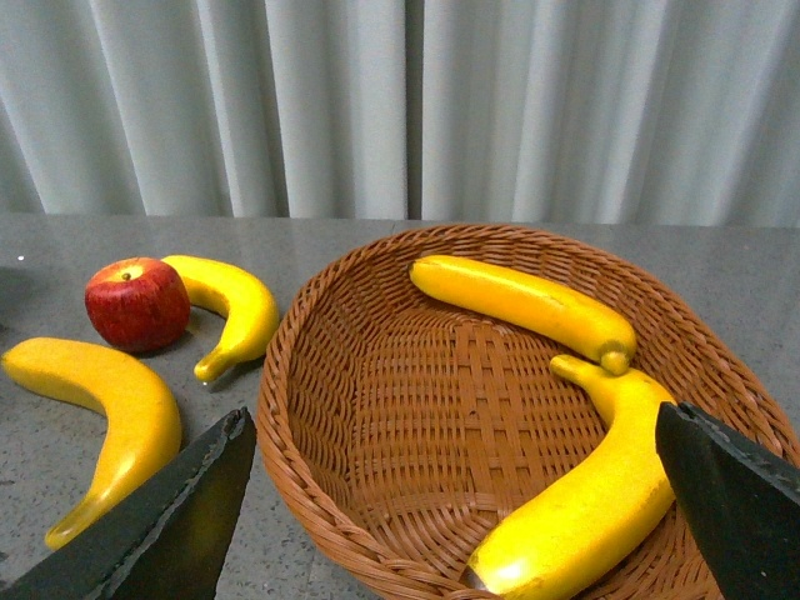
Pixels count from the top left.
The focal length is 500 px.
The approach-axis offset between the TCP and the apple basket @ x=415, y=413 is 16.1 centimetres.
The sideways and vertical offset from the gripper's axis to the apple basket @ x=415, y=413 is 0.1 centimetres to the right and 14.5 centimetres down.
